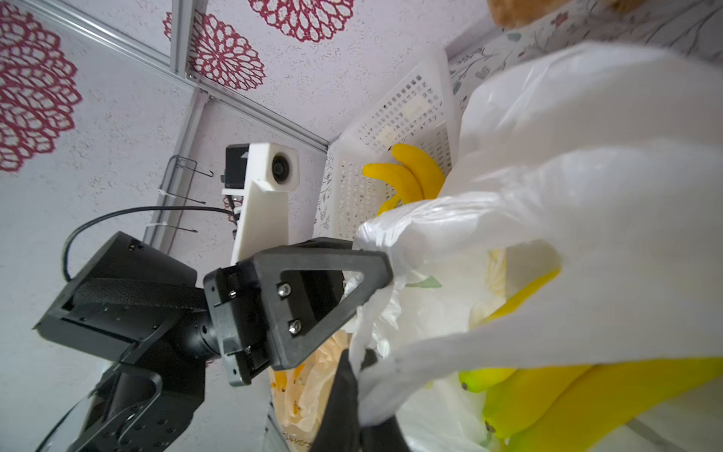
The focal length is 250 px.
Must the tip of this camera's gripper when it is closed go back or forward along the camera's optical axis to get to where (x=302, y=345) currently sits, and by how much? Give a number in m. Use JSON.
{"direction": "forward", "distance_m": 0.052}

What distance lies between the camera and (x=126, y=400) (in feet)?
0.576

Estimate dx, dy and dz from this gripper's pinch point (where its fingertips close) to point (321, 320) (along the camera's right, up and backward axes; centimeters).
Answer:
(-2.3, -0.5, -5.7)

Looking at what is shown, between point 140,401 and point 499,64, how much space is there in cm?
54.4

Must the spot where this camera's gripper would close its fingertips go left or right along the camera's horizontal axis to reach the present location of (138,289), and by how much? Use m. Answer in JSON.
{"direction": "left", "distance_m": 0.140}

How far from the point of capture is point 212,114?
685 mm

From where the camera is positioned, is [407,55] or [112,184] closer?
[407,55]

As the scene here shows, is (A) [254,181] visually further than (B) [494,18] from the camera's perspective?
No

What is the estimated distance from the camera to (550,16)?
33.7 cm

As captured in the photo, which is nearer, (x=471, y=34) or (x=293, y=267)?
(x=293, y=267)

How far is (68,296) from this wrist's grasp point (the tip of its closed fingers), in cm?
18.3

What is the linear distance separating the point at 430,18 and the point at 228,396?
0.919 metres

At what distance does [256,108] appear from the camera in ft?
2.404

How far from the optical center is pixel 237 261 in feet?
0.519

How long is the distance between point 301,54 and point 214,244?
0.486 m

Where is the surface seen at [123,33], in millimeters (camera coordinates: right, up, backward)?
(-523, 389, -561)

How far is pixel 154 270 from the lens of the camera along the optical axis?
17.0cm

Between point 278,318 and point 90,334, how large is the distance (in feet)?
0.421

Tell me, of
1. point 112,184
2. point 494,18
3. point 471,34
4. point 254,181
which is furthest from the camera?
point 112,184

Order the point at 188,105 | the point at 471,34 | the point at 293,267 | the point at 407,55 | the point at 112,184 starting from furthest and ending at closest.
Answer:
the point at 188,105
the point at 112,184
the point at 407,55
the point at 471,34
the point at 293,267

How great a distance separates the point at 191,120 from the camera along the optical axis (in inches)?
25.10

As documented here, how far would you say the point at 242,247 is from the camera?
166 millimetres

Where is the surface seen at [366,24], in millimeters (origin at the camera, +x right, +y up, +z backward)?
(15, 340, -467)

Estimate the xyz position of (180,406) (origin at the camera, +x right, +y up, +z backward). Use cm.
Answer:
(-13.5, -13.1, -19.1)

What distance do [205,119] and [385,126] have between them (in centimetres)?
50.4

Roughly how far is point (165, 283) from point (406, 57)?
54.5 centimetres

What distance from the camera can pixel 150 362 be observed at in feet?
0.590
